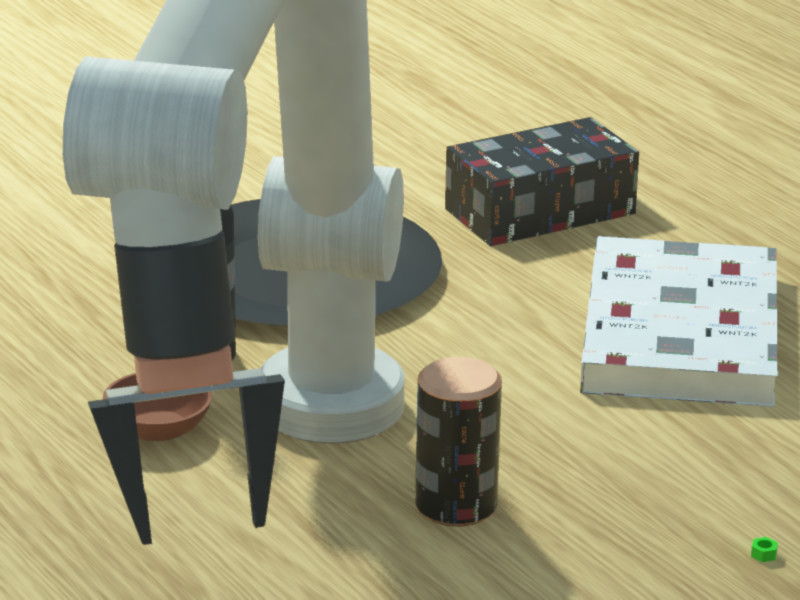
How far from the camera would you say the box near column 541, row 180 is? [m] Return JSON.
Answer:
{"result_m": 2.61}
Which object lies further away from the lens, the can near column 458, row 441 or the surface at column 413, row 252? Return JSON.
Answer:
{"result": "surface at column 413, row 252"}
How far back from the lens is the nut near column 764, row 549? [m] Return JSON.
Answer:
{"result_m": 2.14}
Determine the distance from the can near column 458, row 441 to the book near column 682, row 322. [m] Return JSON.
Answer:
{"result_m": 0.36}
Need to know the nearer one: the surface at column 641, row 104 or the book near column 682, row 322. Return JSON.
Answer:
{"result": "book near column 682, row 322"}
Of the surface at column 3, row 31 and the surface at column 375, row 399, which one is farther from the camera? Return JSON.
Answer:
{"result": "surface at column 3, row 31"}
